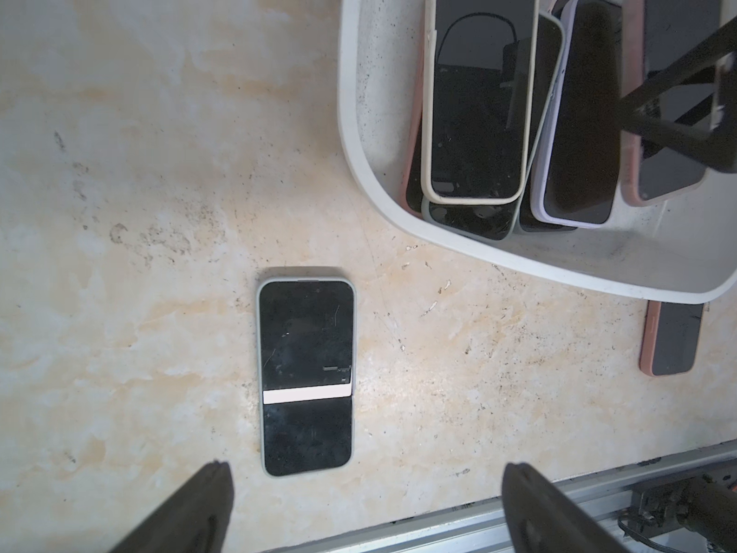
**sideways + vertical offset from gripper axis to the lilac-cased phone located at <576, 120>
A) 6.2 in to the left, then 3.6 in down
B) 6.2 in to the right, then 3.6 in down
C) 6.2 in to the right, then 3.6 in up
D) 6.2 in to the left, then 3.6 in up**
C

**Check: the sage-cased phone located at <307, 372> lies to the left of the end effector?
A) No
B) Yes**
B

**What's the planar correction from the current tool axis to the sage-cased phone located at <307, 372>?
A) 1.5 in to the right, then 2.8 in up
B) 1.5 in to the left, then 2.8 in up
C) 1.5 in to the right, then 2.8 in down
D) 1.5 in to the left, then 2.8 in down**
D

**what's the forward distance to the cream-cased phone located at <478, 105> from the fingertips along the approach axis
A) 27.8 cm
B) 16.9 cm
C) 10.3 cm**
B

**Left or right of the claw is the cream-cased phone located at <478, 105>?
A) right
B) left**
A

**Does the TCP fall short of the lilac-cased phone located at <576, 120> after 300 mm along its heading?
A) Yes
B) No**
B

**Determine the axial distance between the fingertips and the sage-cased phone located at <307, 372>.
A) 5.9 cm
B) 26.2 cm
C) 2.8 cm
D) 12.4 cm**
D

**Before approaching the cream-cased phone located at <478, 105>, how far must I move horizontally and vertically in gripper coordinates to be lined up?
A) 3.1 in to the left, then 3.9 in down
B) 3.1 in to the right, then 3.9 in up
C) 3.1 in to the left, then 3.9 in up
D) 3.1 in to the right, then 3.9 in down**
B

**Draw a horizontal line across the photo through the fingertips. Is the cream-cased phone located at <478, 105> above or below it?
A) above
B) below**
A

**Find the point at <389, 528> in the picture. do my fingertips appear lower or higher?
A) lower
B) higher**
B

